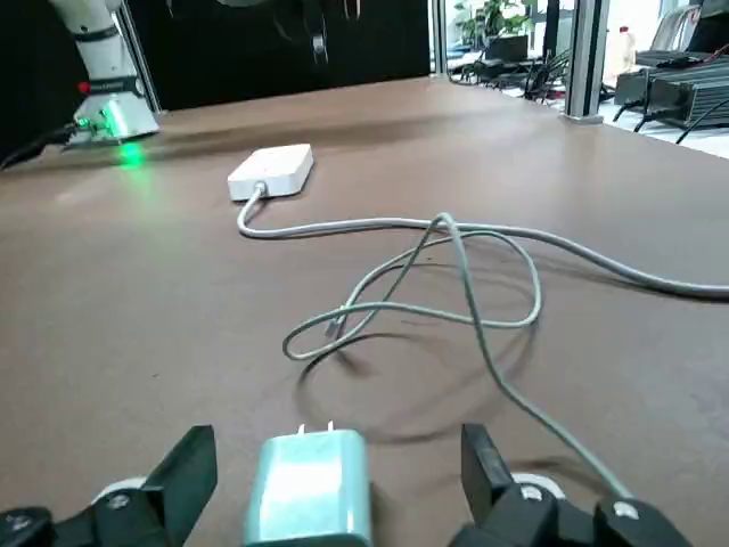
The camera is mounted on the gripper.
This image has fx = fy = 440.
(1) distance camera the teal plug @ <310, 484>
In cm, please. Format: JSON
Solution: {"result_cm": 15.3}
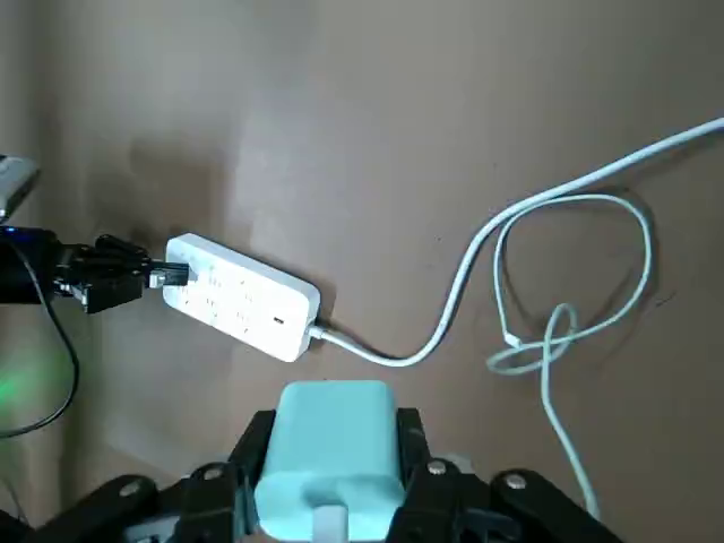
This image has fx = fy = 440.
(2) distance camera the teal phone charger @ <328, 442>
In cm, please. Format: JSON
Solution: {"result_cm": 12.8}
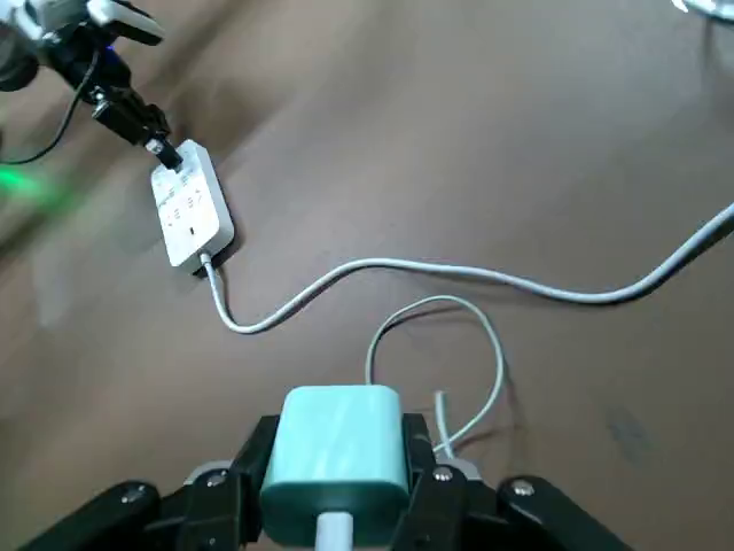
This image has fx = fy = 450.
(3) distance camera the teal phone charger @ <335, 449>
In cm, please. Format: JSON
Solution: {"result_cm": 12.7}
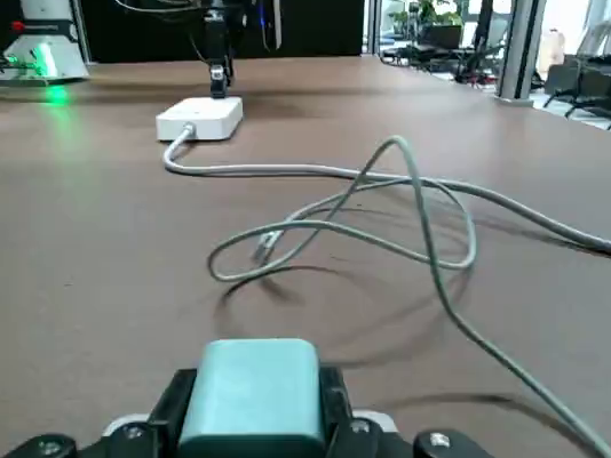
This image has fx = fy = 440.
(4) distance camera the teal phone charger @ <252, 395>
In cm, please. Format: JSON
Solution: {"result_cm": 13.0}
